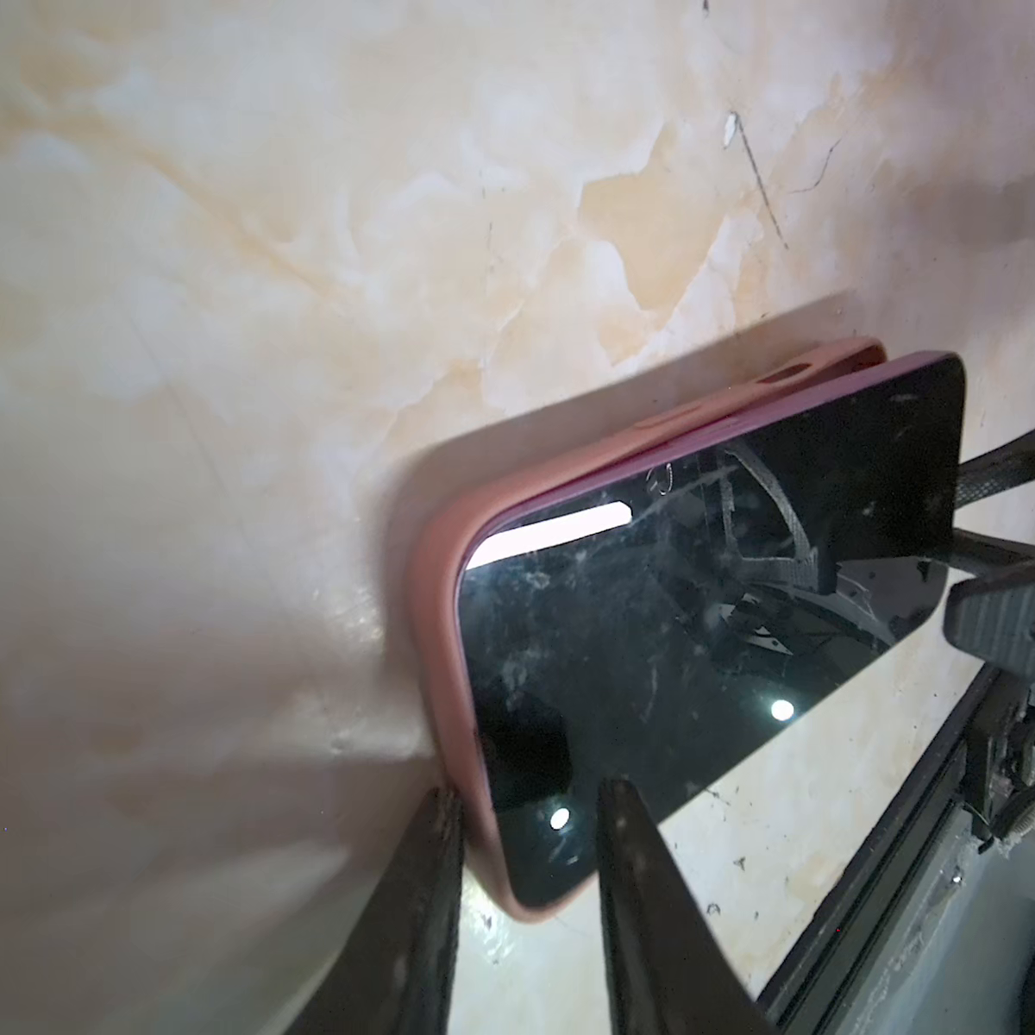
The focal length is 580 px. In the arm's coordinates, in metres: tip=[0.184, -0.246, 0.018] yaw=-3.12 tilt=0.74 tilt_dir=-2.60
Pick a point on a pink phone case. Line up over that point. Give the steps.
Pink phone case: pixel (442, 645)
Where the gripper would land: (522, 828)
Gap right in the image: about -0.013 m
Gap up in the image: about 0.032 m
Image right, in the arm's axes = (cos(yaw), sin(yaw)) = (cos(-3.12), sin(-3.12)) = (-1.000, -0.022)
Image up, in the arm's axes = (-sin(yaw), cos(yaw)) = (0.022, -1.000)
Move = gap right * image right + gap up * image up = -0.013 * (-1.000, -0.022) + 0.032 * (0.022, -1.000) = (0.014, -0.032) m
Goal = tip + move = (0.184, -0.246) + (0.014, -0.032) = (0.198, -0.278) m
Distance to move = sqrt(0.014^2 + (-0.032)^2) = 0.035 m
Lined up before moving (within 0.02 m)? 0.035 >= 0.02, so no
